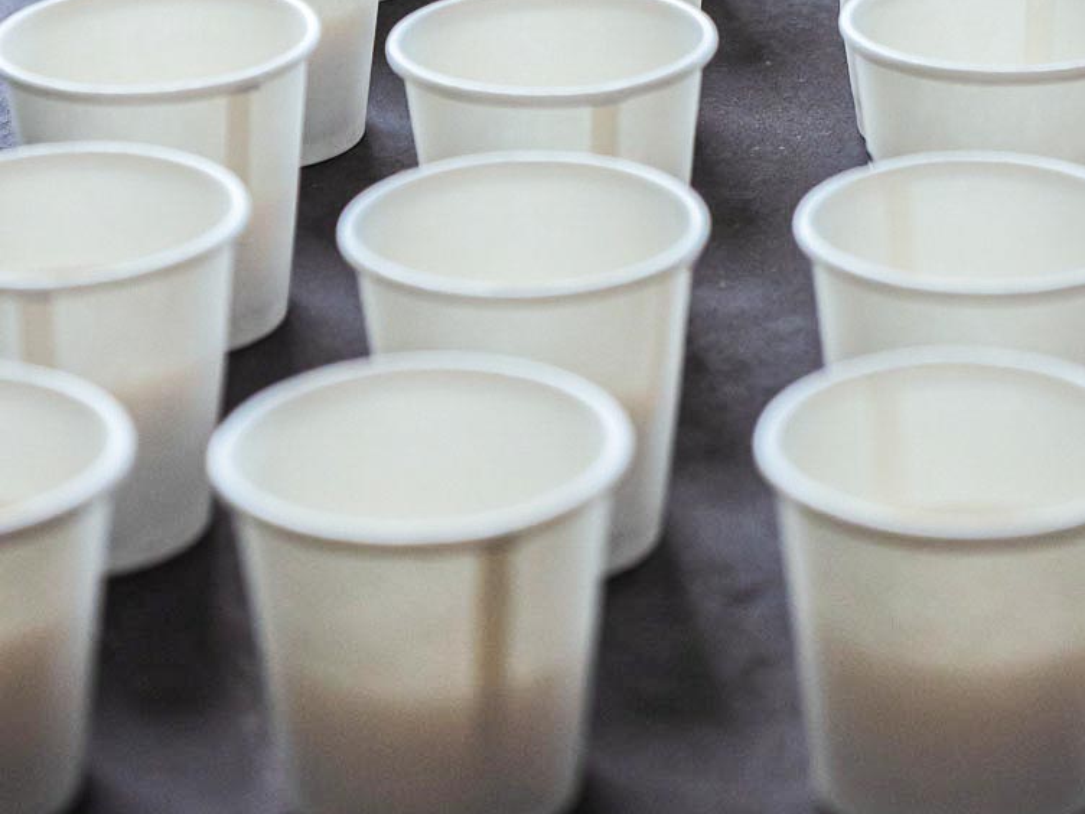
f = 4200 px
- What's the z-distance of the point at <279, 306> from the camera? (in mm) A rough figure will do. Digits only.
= 756
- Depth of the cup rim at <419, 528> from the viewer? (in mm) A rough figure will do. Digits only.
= 593
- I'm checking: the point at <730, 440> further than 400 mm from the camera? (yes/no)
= Yes
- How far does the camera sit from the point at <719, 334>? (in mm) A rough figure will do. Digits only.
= 750
